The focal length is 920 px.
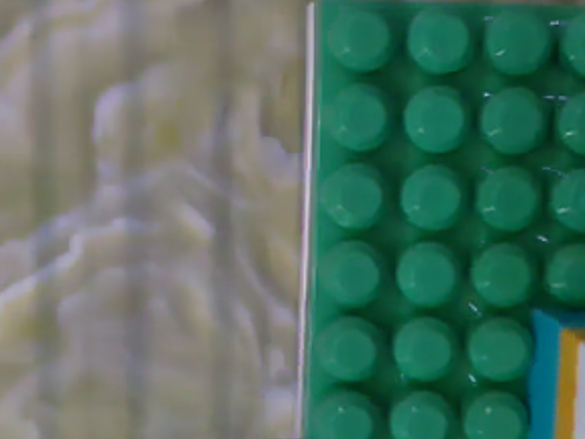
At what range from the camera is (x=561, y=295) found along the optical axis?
0.38 meters

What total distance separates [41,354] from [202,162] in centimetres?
11.6

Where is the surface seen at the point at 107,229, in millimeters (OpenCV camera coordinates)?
(-86, 5, 427)

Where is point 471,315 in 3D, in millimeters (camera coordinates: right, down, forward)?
(76, 40, 388)

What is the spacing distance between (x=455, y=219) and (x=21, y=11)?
0.21m

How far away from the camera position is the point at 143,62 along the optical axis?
421mm

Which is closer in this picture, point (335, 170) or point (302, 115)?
point (335, 170)

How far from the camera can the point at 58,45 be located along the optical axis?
0.42 m

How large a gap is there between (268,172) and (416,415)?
0.425ft

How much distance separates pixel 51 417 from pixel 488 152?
0.764 feet

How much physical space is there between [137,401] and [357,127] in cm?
17.0

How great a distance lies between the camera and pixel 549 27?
376 millimetres

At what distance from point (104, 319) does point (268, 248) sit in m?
0.08

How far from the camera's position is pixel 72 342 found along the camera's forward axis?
0.43m

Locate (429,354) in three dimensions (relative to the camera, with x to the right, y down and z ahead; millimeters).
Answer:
(57, 56, 382)

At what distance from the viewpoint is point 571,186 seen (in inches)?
14.90

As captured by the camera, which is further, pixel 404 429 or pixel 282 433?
pixel 282 433

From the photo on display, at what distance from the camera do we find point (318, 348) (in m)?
0.38

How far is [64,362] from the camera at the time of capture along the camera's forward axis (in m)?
0.43

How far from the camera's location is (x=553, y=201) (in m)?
0.38

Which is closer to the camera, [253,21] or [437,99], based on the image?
[437,99]
